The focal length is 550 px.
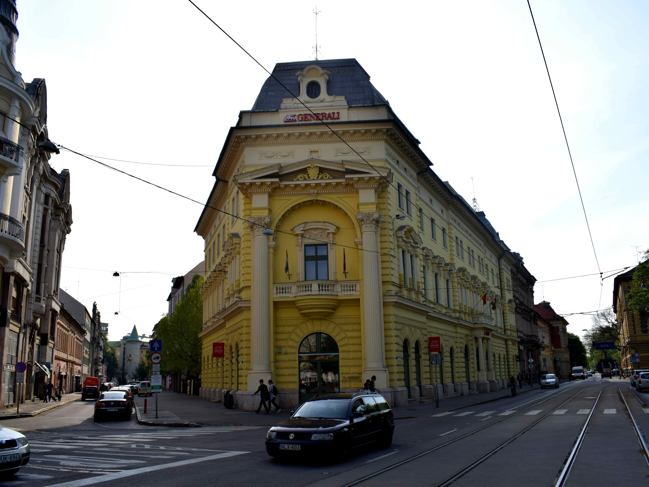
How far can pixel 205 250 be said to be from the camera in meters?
54.9

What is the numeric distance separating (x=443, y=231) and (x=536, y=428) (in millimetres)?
27282

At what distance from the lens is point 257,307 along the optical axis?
94.4 feet

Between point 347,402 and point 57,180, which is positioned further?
point 57,180

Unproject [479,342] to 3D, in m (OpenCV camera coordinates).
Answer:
(13.69, 8.70, 48.77)

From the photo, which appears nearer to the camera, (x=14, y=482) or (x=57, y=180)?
(x=14, y=482)

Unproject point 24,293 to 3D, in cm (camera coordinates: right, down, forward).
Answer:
(-2180, 363, 3995)

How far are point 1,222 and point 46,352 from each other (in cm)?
2703

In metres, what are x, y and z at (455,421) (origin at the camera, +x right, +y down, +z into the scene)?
(5.17, 7.01, 21.81)

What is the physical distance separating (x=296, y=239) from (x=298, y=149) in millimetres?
5069

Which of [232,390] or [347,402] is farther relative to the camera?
[232,390]

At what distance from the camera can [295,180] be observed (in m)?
30.2

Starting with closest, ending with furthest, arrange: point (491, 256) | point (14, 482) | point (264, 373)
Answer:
point (14, 482) → point (264, 373) → point (491, 256)

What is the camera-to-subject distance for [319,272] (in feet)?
98.5

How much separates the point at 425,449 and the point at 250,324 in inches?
671

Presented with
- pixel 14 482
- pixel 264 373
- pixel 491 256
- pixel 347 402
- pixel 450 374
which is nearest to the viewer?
pixel 14 482

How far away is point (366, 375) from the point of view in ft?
91.1

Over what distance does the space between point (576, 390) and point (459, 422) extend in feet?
112

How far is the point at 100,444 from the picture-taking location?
51.8 ft

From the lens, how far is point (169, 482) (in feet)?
31.5

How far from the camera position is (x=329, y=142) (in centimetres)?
3078

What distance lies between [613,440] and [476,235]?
1677 inches

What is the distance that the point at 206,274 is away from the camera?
51.3 metres
